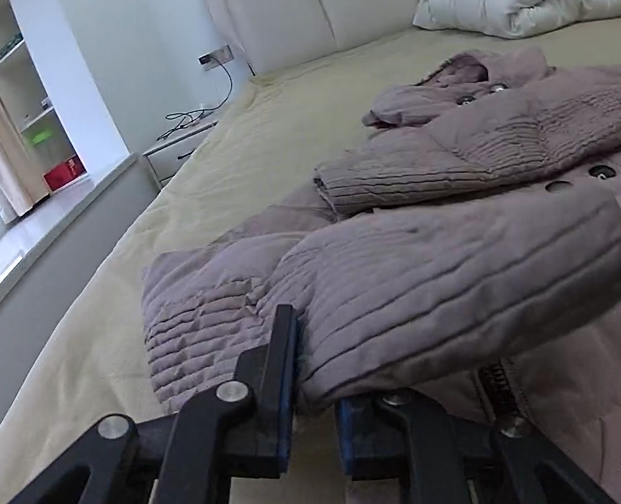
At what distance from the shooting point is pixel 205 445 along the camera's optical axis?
66 mm

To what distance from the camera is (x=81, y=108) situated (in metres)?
2.124

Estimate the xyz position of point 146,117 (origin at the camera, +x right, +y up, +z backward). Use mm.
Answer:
(-1063, 852, -2272)

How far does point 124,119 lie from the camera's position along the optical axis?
7.187 ft

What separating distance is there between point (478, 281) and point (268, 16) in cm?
197.9

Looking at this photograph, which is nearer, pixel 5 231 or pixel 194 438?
pixel 194 438

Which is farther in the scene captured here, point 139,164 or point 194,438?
point 139,164

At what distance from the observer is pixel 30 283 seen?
118.5 centimetres

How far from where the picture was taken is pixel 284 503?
163 millimetres

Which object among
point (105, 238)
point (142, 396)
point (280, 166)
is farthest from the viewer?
point (105, 238)

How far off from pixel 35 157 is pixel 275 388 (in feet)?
10.446

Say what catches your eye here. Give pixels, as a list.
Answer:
- bed [310, 107]
- ribbed stitched cuff [195, 336]

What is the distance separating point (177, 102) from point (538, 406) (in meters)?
2.516

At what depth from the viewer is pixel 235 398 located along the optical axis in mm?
80

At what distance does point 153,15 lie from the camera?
2.034 meters

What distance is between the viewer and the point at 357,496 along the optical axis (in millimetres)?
152

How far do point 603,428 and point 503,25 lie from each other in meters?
1.129

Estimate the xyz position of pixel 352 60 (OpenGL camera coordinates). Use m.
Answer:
(0.166, 0.738, -1.387)
